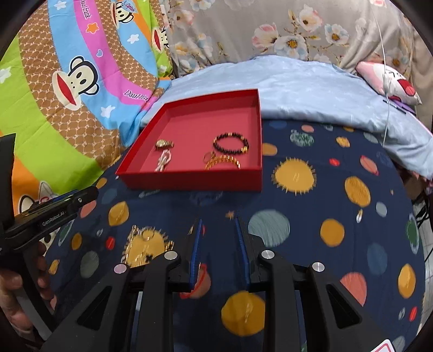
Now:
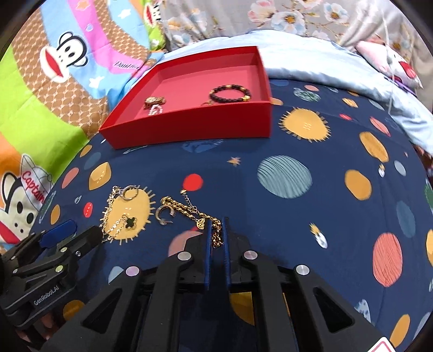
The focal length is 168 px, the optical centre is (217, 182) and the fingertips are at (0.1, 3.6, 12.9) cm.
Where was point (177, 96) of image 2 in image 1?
[184, 140]
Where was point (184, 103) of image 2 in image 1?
[190, 151]
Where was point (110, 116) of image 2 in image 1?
[125, 159]
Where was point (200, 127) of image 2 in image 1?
[203, 184]
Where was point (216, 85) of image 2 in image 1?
[219, 132]
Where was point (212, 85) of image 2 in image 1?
[215, 130]
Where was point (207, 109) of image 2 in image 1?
[209, 172]
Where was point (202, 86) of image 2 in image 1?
[206, 130]
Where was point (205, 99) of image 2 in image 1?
[209, 148]
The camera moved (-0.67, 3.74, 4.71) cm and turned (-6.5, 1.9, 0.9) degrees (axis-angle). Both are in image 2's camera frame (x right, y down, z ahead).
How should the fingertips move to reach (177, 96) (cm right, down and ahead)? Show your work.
Same point in image 1: (184, 140)
Lens distortion: too large to triangulate
Depth ≈ 27.8 cm
Right of the camera ≈ -7.4 cm
Down from the camera ≈ -16.1 cm
From the fingertips = (right, down, depth) - fingertips = (-7.4, -16.1, 27.8) - (0.1, 3.6, 12.9) = (-7.5, -19.7, 14.9) cm
Would the fingertips close on that exact spot? no
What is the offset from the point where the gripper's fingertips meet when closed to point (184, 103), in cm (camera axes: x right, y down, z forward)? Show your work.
Same point in image 1: (190, 151)
Lens distortion: too large to triangulate
Depth ≈ 25.6 cm
Right of the camera ≈ -5.5 cm
Down from the camera ≈ -13.2 cm
From the fingertips = (right, down, depth) - fingertips = (-5.5, -13.2, 25.6) - (0.1, 3.6, 12.9) = (-5.6, -16.8, 12.7) cm
Would the fingertips close on that exact spot? no
